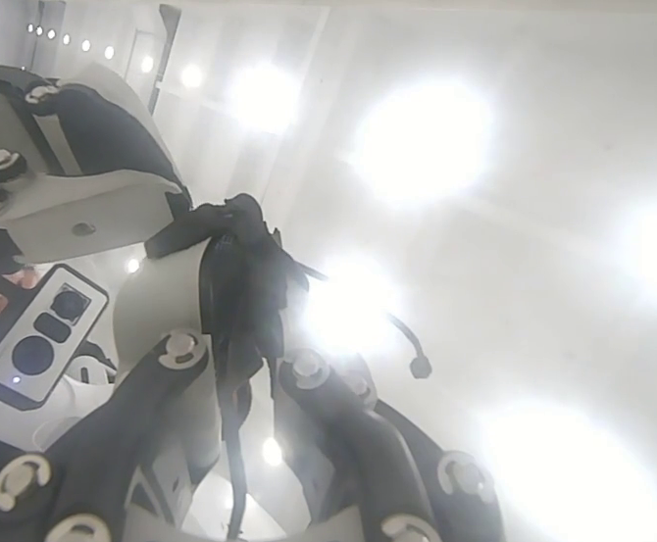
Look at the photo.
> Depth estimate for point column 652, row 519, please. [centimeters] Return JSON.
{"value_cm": 323.4}
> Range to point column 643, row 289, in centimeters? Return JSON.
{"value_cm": 326.4}
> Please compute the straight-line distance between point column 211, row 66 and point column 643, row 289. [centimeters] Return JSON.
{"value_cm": 490.7}
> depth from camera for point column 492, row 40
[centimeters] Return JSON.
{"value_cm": 387.5}
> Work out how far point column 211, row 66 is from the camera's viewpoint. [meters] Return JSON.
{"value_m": 5.310}
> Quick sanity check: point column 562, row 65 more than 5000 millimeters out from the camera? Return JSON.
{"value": false}
